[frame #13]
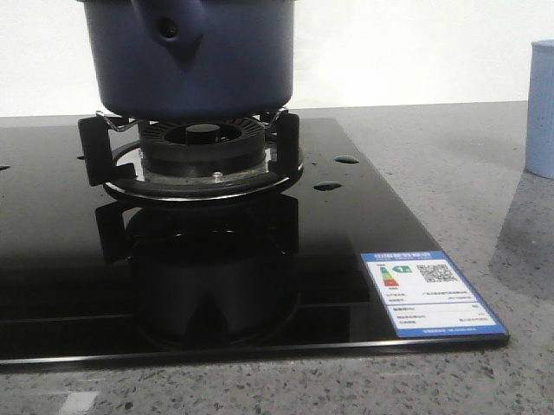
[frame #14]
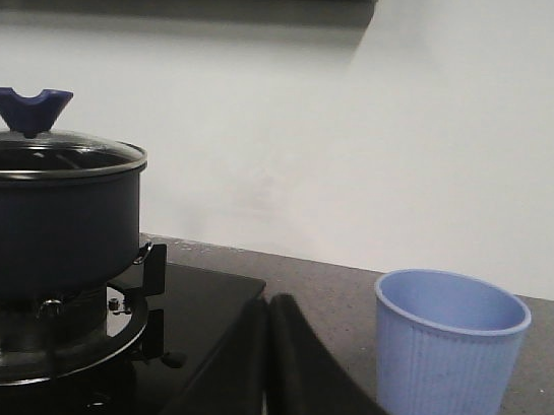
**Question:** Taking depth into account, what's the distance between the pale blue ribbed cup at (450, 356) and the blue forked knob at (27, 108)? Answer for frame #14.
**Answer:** ~0.317 meters

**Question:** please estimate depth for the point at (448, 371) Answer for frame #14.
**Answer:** ~0.250 meters

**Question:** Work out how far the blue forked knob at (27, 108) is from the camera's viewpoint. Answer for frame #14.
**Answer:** ~0.354 meters

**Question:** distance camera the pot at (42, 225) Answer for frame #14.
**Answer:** ~0.315 meters

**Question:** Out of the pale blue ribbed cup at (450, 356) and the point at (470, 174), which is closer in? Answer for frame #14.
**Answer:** The pale blue ribbed cup at (450, 356)

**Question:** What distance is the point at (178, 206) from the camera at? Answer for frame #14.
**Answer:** ~0.651 meters

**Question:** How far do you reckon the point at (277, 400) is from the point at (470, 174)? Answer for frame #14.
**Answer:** ~0.523 meters

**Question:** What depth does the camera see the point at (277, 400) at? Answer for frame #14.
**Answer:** ~0.087 meters

